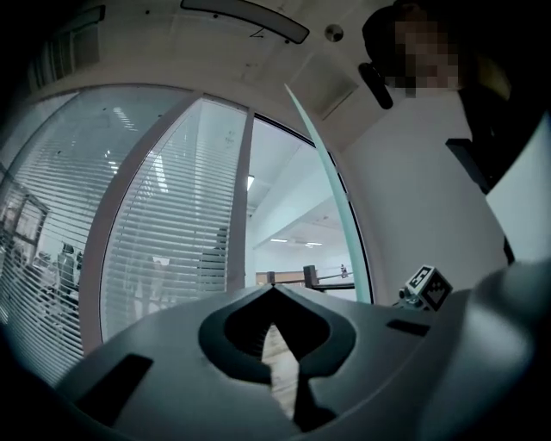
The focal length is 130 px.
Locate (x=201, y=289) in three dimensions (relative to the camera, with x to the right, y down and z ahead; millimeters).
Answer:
(-232, 217, 350)

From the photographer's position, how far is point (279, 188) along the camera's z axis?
10.189 ft

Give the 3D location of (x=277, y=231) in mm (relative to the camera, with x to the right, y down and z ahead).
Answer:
(64, 230, 2883)

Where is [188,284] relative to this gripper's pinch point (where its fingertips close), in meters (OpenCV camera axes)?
(-0.274, 0.145, 0.227)

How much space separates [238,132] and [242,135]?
50mm

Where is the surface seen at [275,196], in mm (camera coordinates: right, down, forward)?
(28, -598, 3166)

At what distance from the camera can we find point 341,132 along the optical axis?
5.417 ft

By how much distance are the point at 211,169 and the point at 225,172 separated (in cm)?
6.4

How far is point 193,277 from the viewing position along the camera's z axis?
1.156ft

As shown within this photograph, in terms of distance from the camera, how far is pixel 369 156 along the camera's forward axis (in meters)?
0.898

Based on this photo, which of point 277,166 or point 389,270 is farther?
point 277,166

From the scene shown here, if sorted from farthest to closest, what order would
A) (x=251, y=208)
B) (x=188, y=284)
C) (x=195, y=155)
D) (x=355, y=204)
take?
(x=251, y=208) > (x=355, y=204) > (x=195, y=155) > (x=188, y=284)

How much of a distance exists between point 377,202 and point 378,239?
0.276 meters

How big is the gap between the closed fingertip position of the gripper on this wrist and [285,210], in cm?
267.2

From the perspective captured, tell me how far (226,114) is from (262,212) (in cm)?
301.4

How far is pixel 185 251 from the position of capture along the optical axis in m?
0.369

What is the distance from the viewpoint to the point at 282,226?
2744 millimetres

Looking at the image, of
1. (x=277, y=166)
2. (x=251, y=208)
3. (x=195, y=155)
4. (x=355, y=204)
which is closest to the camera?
(x=195, y=155)

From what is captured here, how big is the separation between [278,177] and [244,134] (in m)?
2.688

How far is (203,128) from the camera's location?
1.912ft

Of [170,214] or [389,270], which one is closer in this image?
[170,214]

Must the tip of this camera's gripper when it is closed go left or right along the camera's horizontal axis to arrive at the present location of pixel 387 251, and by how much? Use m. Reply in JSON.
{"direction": "right", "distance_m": 0.748}

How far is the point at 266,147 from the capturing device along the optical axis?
102.57 inches

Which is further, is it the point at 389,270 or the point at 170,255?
the point at 389,270

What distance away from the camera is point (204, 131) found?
580 mm

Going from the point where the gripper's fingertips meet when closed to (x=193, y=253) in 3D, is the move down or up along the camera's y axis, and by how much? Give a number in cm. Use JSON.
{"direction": "down", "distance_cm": 5.4}

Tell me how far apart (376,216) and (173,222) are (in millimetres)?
1177
